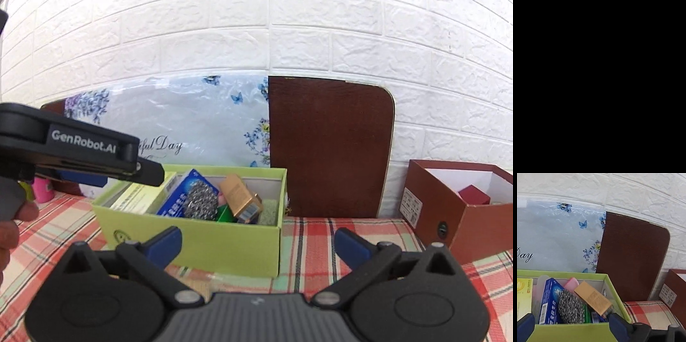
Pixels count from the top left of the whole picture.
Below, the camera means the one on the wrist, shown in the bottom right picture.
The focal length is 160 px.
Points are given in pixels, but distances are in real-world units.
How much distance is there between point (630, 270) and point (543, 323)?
0.930 ft

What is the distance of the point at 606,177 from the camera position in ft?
1.140

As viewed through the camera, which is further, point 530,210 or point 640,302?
point 640,302

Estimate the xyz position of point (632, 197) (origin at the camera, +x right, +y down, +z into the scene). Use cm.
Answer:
(8.1, -15.0, 38.8)

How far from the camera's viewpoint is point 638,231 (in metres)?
0.406

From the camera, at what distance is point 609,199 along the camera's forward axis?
1.221 feet

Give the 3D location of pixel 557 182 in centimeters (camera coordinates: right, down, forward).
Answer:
(-8.9, -16.3, 31.7)

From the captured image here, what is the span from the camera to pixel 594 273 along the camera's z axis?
0.410 m

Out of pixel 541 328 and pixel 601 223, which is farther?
pixel 601 223

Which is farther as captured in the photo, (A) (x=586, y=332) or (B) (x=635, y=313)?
(B) (x=635, y=313)

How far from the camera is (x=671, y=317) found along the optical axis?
1.464ft

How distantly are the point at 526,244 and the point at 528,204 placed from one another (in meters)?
0.087

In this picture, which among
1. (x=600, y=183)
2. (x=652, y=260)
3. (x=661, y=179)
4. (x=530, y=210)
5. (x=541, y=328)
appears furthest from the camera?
(x=652, y=260)

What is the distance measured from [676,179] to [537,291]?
1.552 feet

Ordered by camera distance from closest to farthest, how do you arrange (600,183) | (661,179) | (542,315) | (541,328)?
(541,328) → (542,315) → (600,183) → (661,179)

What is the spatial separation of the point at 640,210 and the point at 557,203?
213 mm

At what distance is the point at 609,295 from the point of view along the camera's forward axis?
0.373m

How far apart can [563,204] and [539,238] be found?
8.9 centimetres

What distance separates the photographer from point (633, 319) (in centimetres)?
40.9

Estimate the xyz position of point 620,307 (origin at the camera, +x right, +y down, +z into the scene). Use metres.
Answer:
(0.041, 0.099, 0.319)

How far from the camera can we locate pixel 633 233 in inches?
15.90

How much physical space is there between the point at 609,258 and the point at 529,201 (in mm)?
233

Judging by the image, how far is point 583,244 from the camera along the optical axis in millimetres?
369
